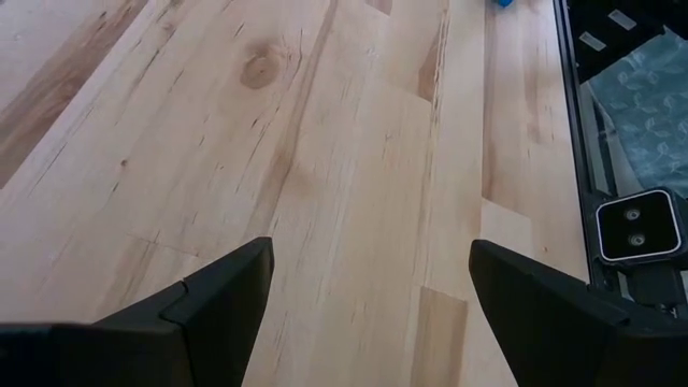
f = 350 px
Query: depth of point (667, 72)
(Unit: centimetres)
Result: about 192.2 centimetres
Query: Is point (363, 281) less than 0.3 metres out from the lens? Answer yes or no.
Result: yes
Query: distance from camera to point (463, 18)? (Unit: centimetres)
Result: about 29.7 centimetres
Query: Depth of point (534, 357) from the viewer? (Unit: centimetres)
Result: about 7.8 centimetres
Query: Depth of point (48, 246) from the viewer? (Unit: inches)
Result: about 4.9 inches
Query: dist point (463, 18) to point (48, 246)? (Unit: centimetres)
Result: about 32.0 centimetres
